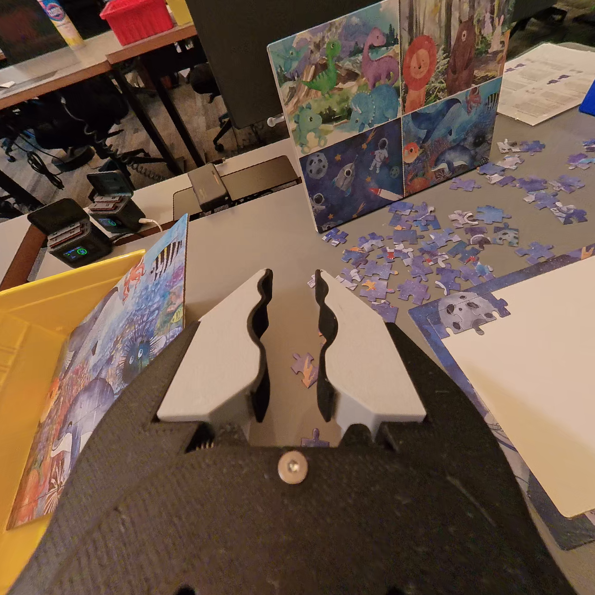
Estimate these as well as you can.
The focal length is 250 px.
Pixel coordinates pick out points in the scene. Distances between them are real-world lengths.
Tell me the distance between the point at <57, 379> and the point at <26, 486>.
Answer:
11.3 cm
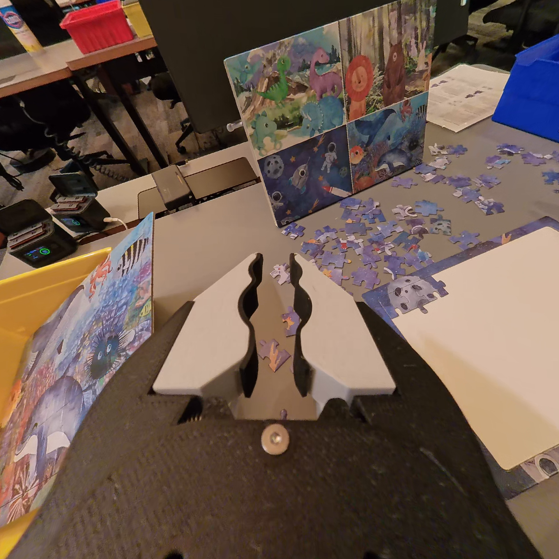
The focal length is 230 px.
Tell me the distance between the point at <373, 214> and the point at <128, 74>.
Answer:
158.9 cm
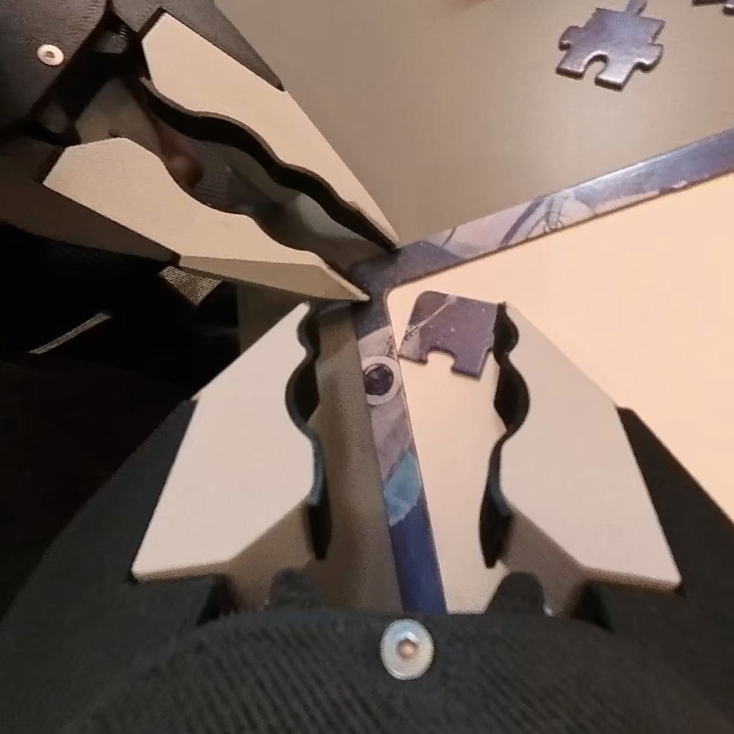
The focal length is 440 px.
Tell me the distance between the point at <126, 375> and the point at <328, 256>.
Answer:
13.1 cm
